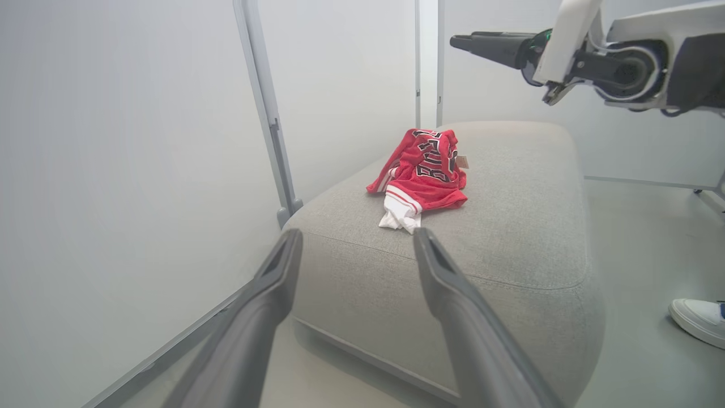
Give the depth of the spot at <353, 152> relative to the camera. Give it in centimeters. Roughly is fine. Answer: 115 cm.
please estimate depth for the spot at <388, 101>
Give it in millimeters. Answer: 1319 mm.
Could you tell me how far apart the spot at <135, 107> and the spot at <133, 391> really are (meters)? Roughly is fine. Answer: 0.61 m.
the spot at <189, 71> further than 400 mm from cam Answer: Yes.
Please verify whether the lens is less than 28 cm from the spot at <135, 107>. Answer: No.
